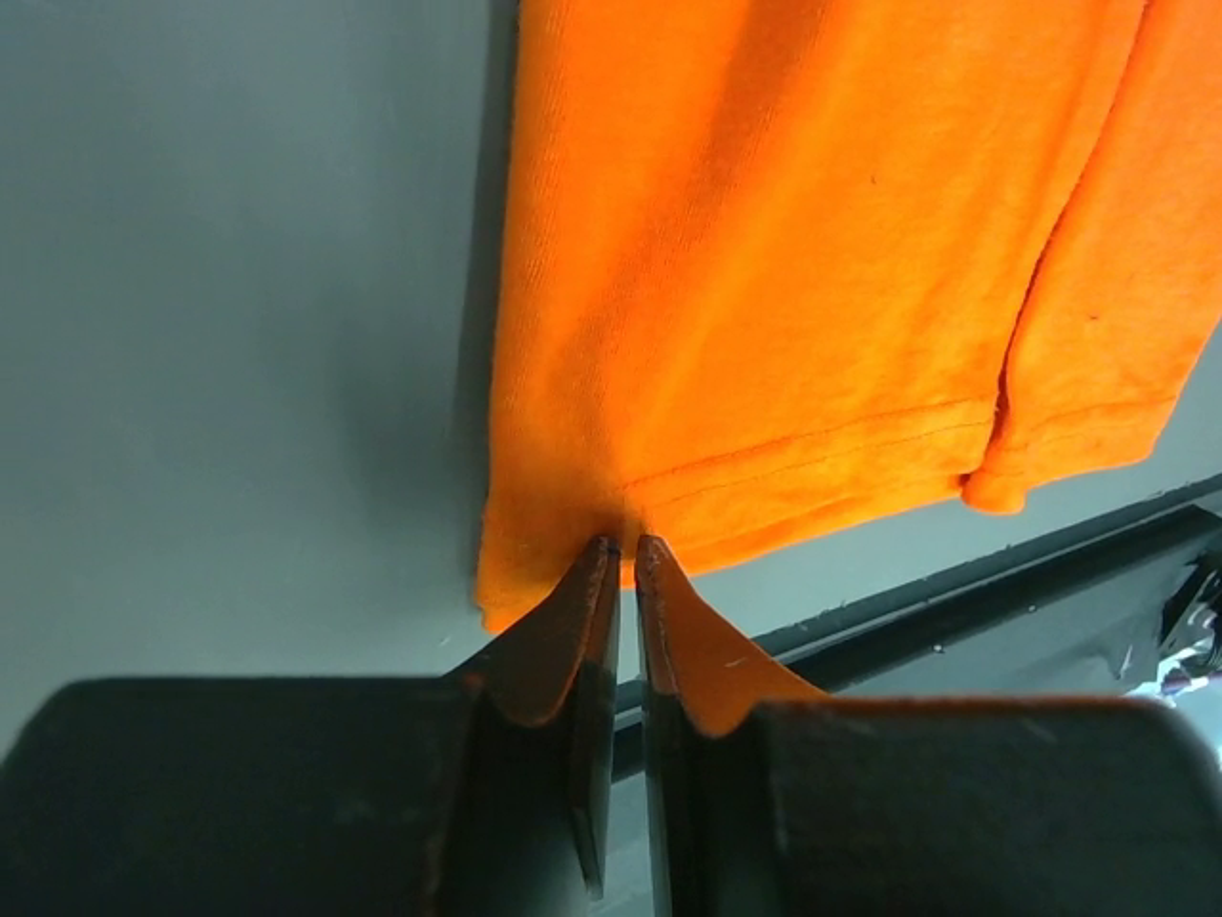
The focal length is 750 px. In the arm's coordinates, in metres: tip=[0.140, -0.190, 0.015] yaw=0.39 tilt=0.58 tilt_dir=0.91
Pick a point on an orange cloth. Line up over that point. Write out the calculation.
Orange cloth: pixel (787, 209)
Going straight down, the gripper lands at: (615, 543)
Error right in the image ~ 0.029 m
Error up in the image ~ 0.065 m
Image right, in the arm's axes = (cos(yaw), sin(yaw)) = (cos(0.39), sin(0.39)) = (0.925, 0.380)
Image up, in the arm's axes = (-sin(yaw), cos(yaw)) = (-0.380, 0.925)
Move = error right * image right + error up * image up = 0.029 * (0.925, 0.380) + 0.065 * (-0.380, 0.925) = (0.002, 0.071) m
New position = tip + move = (0.140, -0.190) + (0.002, 0.071) = (0.142, -0.119) m
Length of the move = sqrt(0.002**2 + 0.071**2) = 0.071 m
Already lined up (within 0.02 m)? 0.071 >= 0.02, so no
